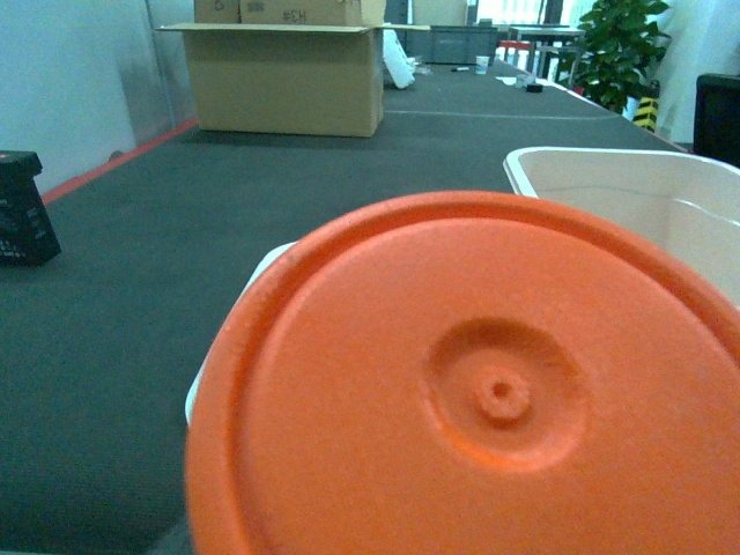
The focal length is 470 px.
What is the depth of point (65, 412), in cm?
38.7
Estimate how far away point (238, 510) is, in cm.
6.5
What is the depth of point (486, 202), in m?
0.091
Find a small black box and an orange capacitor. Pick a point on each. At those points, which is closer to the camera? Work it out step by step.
Small black box: at (22, 208), depth ≈ 55.0 cm
Orange capacitor: at (463, 393), depth ≈ 7.5 cm
Compare the depths: 7.5 < 55.0
Closer: orange capacitor
